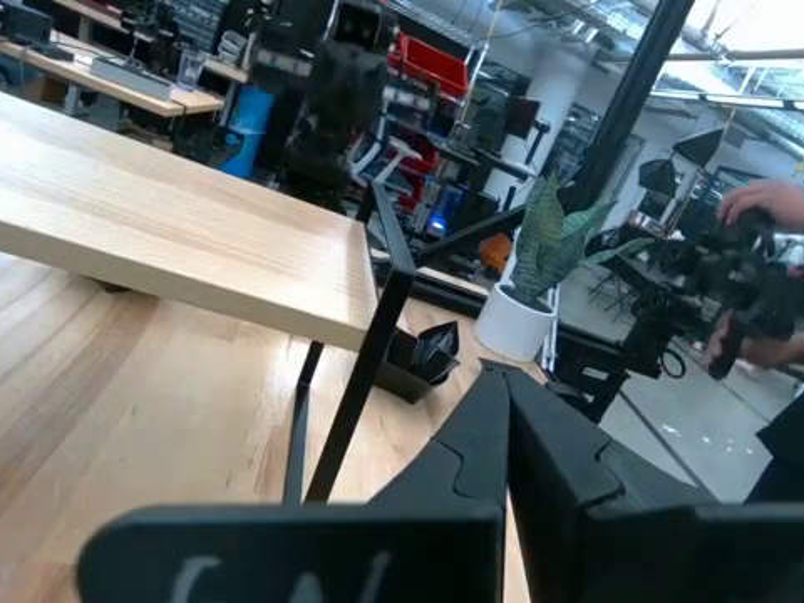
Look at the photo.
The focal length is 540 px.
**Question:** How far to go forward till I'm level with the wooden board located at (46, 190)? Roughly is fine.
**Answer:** Along the tool axis, the wooden board located at (46, 190) sits beyond the tool tip by 14 cm.

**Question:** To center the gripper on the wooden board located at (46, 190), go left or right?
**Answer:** The wooden board located at (46, 190) lies to the gripper's left.

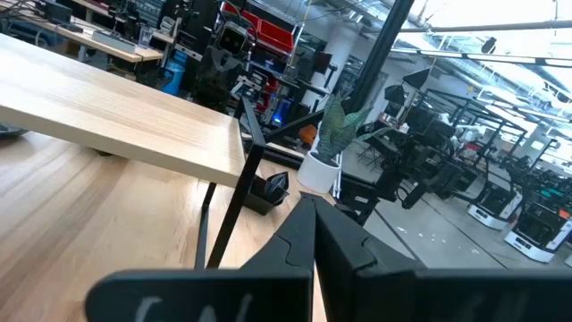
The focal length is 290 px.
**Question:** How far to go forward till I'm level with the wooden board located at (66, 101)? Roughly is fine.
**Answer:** Along the tool axis, the wooden board located at (66, 101) sits beyond the tool tip by 14 cm.

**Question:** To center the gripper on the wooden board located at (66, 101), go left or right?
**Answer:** The wooden board located at (66, 101) lies to the gripper's left.

